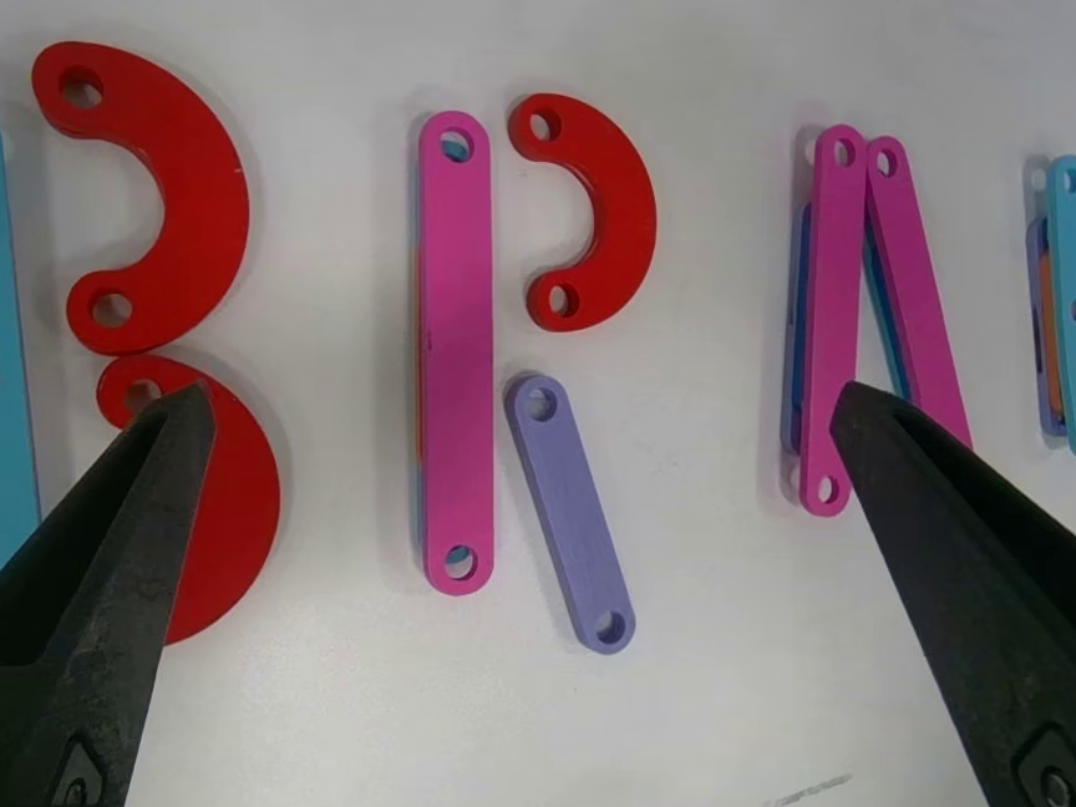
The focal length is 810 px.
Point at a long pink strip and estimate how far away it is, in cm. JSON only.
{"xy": [837, 172], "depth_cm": 26.7}
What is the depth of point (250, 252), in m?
0.208
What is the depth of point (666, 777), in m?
0.260
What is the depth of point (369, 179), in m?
0.219
